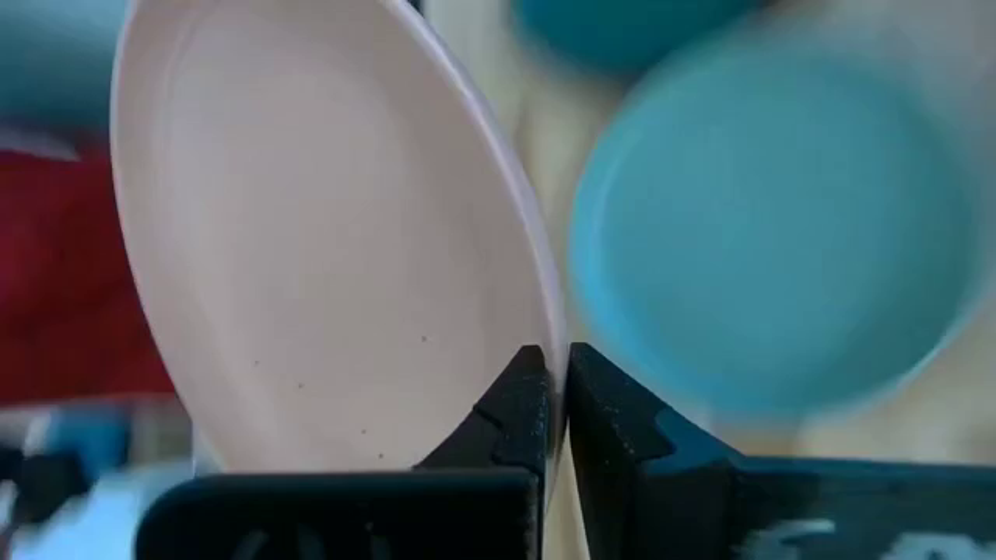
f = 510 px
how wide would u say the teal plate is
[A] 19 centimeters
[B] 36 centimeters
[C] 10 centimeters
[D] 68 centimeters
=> A
